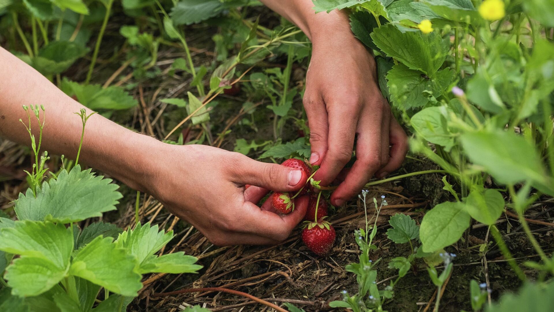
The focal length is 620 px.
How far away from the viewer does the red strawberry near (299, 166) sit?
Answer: 543 millimeters.
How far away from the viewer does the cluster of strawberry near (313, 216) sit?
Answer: 567 millimeters.
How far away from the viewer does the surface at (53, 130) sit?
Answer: 574 millimeters.
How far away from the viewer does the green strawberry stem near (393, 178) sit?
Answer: 554 millimeters.
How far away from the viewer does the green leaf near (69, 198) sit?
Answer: 481 millimeters.
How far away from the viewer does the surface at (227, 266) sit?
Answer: 584 millimeters.
